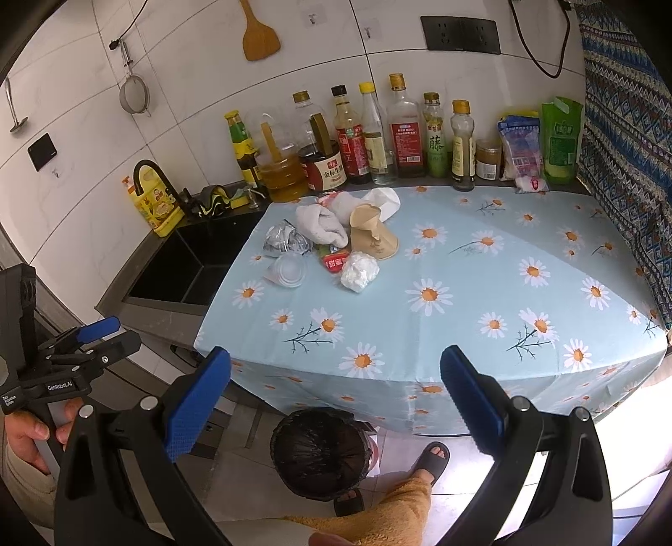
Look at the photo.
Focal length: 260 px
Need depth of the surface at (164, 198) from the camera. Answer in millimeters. About 715 mm
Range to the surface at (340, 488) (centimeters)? About 46.4 cm
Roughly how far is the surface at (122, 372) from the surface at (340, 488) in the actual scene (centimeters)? About 76.9 cm
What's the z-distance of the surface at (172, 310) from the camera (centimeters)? About 47.8 cm
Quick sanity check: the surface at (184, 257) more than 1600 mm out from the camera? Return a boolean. False
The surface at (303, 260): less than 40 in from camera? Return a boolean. True
